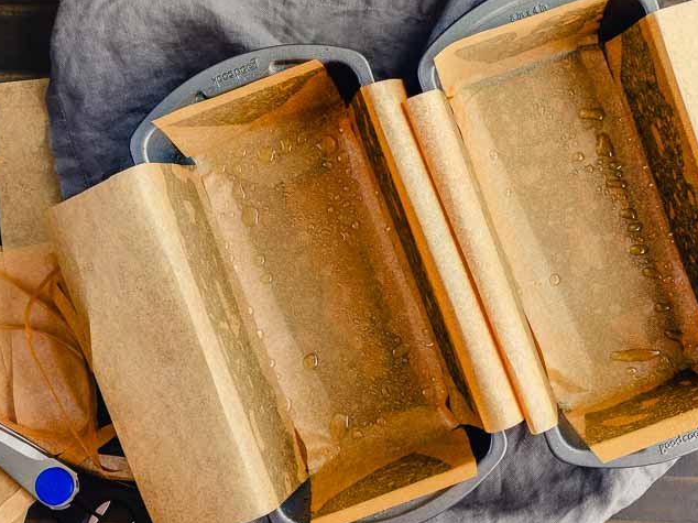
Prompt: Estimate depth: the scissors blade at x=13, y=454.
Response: ~52.0 cm

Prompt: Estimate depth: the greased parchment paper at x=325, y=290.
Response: ~52.4 cm

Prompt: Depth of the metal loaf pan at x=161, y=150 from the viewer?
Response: ~49.0 cm

